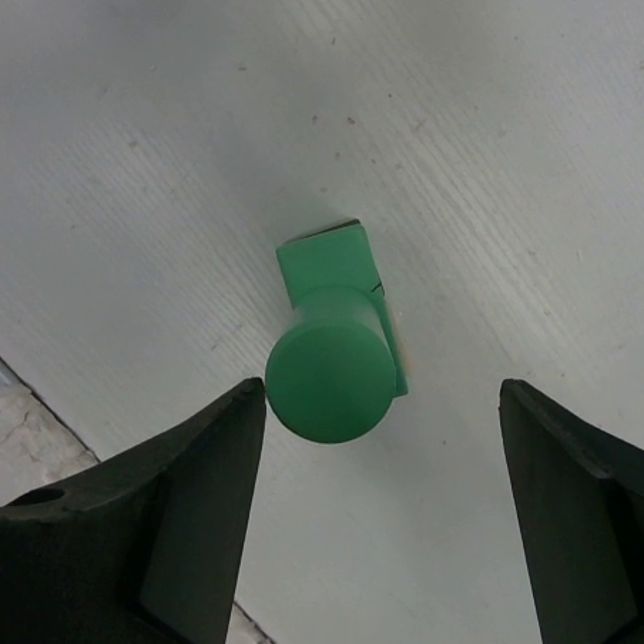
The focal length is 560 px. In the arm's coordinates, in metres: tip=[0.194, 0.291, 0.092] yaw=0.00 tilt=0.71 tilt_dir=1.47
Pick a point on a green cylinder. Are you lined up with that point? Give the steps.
Green cylinder: at (331, 369)
Where the gripper would land if lowered straight down: (386, 378)
Offset right in the image ≈ -0.014 m
Offset up in the image ≈ 0.010 m
Image right, in the arm's axes = (cos(yaw), sin(yaw)) = (cos(0.00), sin(0.00)) = (1.000, 0.000)
Image up, in the arm's axes = (-sin(yaw), cos(yaw)) = (0.000, 1.000)
Move = offset right × image right + offset up × image up = -0.014 × (1.000, 0.000) + 0.010 × (0.000, 1.000) = (-0.014, 0.010) m
New position = tip + move = (0.194, 0.291) + (-0.014, 0.010) = (0.180, 0.301) m
Length of the move = √((-0.014)² + 0.010²) = 0.017 m
Lined up (within 0.02 m)? 0.017 < 0.02, so yes
